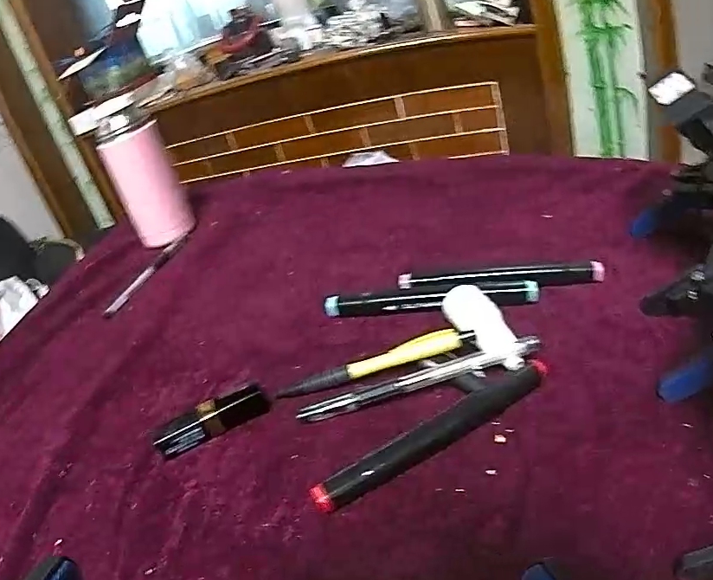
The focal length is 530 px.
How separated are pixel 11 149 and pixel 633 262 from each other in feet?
6.347

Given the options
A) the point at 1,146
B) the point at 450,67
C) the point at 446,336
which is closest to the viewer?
the point at 446,336

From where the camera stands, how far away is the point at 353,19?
104.1cm

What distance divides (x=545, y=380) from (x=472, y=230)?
0.629ft

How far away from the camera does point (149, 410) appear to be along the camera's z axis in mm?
349

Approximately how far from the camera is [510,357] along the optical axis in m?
0.300

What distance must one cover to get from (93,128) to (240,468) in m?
1.337

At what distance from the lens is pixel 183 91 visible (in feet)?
3.958

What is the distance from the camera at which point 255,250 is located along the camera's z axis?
514 mm

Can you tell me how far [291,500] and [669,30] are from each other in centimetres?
112.5

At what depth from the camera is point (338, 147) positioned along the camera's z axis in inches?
45.35

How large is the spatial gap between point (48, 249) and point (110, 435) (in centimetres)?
132.3

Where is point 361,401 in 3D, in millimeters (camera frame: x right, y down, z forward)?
(3, 64, 302)

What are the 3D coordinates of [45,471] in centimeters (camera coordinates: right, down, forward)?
(-22.0, 12.0, 31.3)

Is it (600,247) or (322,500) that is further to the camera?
(600,247)

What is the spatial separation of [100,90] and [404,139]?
0.760 metres

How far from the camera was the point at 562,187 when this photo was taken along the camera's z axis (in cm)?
49.3

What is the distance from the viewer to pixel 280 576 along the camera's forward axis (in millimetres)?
222

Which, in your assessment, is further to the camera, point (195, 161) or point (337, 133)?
point (195, 161)

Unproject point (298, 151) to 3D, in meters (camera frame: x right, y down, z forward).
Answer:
(-0.123, -0.317, 1.178)

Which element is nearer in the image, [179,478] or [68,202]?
[179,478]

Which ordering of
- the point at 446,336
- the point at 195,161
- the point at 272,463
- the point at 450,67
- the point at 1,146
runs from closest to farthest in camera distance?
1. the point at 272,463
2. the point at 446,336
3. the point at 450,67
4. the point at 195,161
5. the point at 1,146

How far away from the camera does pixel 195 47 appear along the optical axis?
1245 mm
